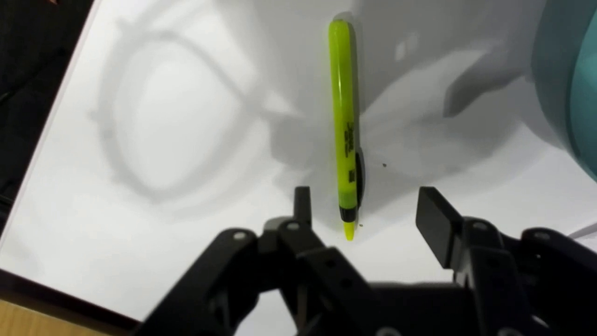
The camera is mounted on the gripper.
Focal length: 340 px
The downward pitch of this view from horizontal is 58°.
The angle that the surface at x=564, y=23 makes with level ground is 72°.
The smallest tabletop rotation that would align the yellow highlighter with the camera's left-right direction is 84°.
